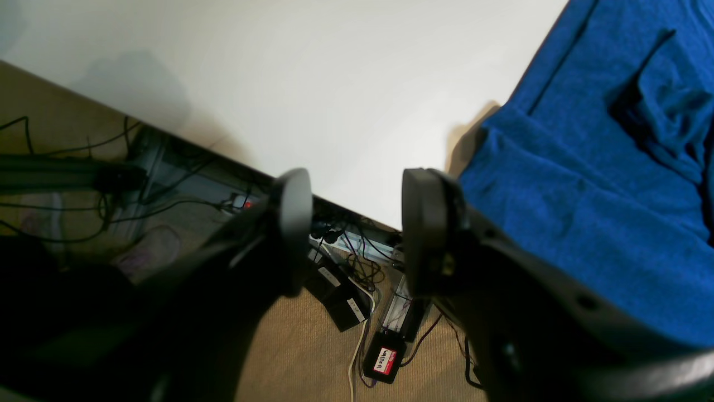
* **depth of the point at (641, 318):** 0.233 m.
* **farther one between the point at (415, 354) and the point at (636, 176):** The point at (415, 354).
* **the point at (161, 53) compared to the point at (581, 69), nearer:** The point at (161, 53).
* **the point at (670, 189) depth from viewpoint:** 0.235 m.
